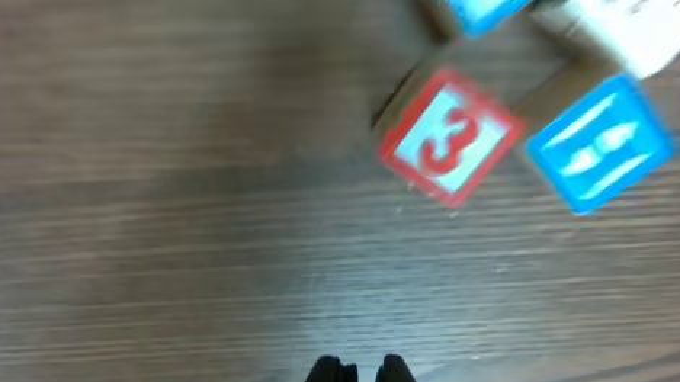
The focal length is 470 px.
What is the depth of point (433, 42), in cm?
14.9
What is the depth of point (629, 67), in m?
0.123
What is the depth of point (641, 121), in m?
0.127
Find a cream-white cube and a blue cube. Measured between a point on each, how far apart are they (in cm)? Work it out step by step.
Cream-white cube: at (635, 3), depth ≈ 11.6 cm
Blue cube: at (600, 148), depth ≈ 13.1 cm
Offset in the image plane ≈ 3.4 cm
Depth offset = 13.1 - 11.6 = 1.5 cm
Distance = sqrt(offset in the image plane^2 + depth offset^2) = sqrt(3.4^2 + 1.5^2) = 3.7 cm
